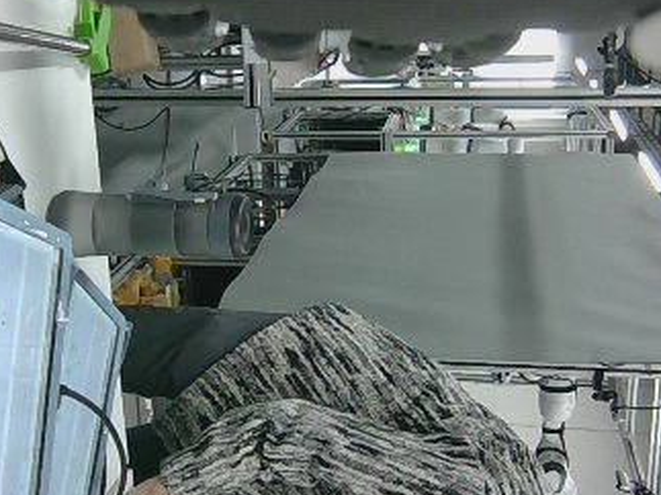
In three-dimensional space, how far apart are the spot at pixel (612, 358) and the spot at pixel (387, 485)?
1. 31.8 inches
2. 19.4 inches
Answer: 1
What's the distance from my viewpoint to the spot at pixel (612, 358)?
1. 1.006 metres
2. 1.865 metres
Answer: 2
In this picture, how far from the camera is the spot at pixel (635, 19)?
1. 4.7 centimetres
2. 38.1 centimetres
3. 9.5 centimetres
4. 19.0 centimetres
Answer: 3
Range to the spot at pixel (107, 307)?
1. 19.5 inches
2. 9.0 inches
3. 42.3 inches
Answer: 3
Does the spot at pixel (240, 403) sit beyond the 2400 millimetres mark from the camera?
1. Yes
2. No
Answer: 2
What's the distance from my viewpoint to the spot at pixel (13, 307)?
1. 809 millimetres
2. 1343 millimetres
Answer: 1
